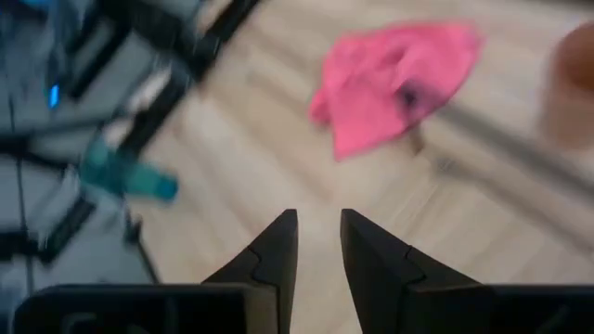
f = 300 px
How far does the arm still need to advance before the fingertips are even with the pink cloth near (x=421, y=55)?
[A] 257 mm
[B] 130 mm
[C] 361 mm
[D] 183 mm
C
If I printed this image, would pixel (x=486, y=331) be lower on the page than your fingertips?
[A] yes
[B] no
A
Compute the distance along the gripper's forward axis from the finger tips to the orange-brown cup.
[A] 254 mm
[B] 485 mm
A
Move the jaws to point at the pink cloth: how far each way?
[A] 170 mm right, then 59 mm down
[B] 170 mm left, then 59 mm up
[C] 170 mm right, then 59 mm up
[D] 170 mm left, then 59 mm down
C
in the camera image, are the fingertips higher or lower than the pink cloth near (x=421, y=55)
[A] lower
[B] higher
A
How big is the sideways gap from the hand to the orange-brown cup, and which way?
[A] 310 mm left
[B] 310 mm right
B
